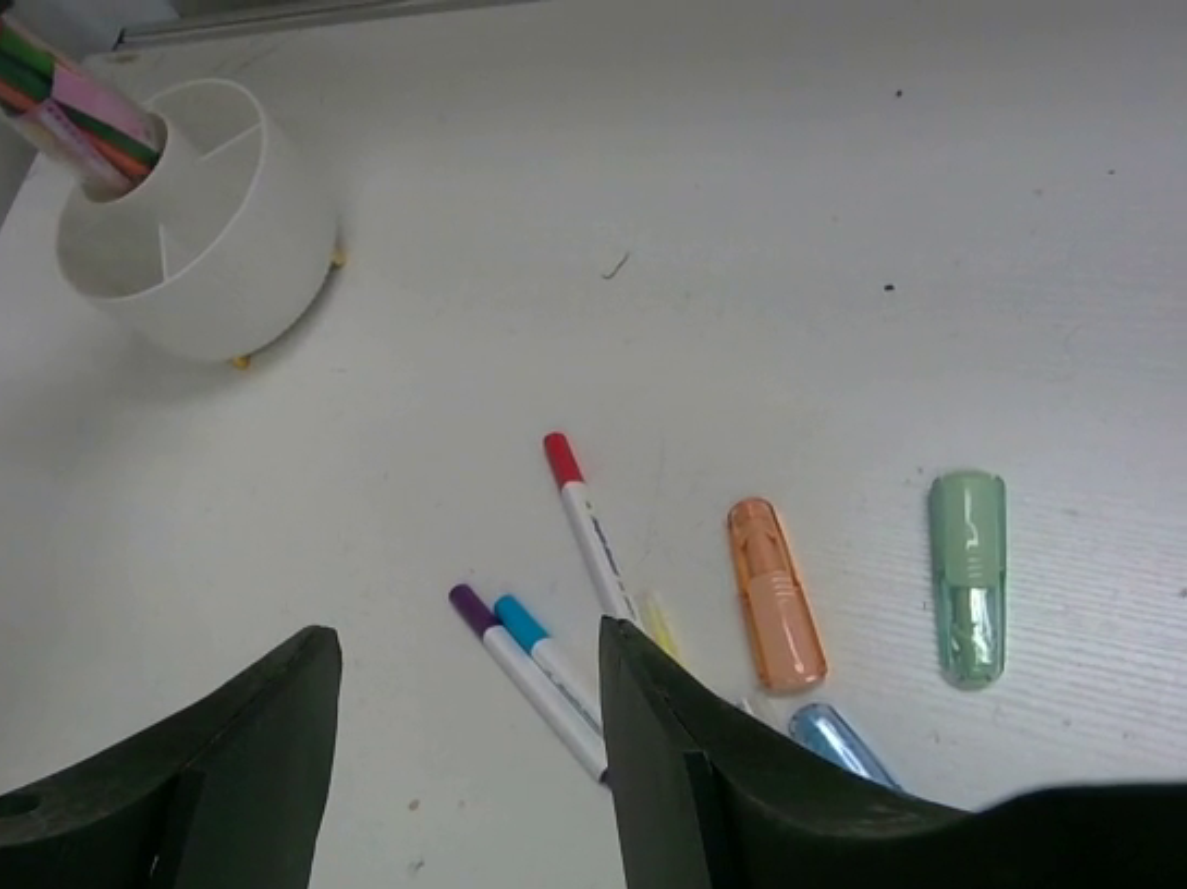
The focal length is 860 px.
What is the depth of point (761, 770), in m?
0.082
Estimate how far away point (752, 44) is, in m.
0.473
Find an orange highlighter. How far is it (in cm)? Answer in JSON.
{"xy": [787, 648], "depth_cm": 35.0}
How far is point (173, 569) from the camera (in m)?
0.508
